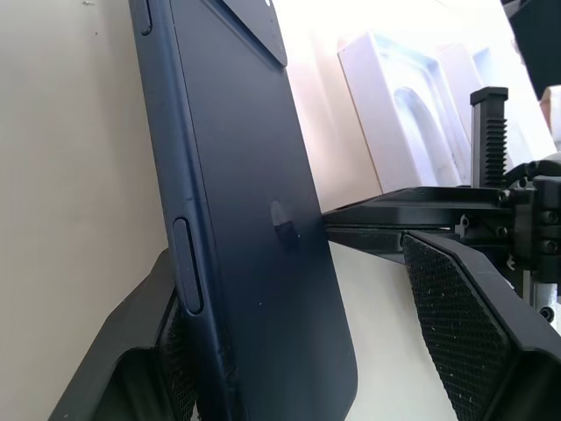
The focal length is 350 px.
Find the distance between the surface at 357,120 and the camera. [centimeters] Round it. 22 centimeters
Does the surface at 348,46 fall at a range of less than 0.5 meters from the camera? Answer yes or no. yes
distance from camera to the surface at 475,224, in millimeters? 137 millimeters
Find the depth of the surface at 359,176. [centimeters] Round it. 20 centimeters
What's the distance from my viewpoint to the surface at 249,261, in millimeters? 84 millimeters
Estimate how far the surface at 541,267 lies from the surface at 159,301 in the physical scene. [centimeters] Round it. 13 centimeters
